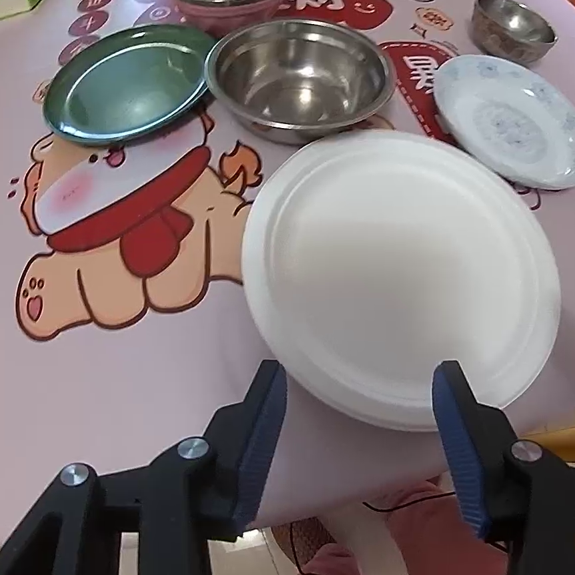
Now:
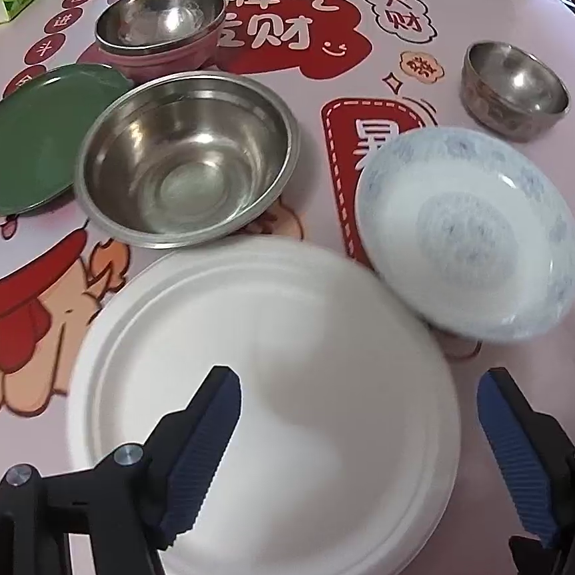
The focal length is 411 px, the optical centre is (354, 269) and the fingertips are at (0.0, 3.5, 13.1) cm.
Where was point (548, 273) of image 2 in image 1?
[570, 151]
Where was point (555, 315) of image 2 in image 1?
out of view
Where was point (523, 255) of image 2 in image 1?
[549, 140]
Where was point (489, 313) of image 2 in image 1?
[538, 176]
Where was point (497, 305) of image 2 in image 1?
[542, 171]
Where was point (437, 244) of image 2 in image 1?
[492, 134]
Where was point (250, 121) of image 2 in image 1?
[336, 53]
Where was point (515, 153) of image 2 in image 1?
[527, 72]
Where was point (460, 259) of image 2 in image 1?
[510, 143]
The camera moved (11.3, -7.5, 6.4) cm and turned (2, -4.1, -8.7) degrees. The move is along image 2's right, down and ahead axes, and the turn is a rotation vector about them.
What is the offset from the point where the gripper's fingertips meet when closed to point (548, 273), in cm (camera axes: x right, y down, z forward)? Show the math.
Match in image 1: (570, 151)
Lens distortion: too large to triangulate
Depth by eye ~ 28.8 cm
Right of the camera ~ 14.8 cm
Down from the camera ~ 0.3 cm
Offset = (right, down, depth) - fingertips = (14.8, 0.3, 28.8) - (0.0, 3.5, 13.1) = (14.8, -3.2, 15.7) cm
Would the fingertips close on that exact spot? no
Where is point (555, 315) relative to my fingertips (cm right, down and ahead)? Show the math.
Match in image 1: out of view, so can't triangulate
Depth by eye ~ 26.0 cm
Right of the camera ~ 14.0 cm
Down from the camera ~ 3.2 cm
Offset = (right, down, depth) - fingertips = (14.0, 3.2, 26.0) - (0.0, 3.5, 13.1) = (14.0, -0.3, 12.9) cm
Would the fingertips close on that exact spot? no
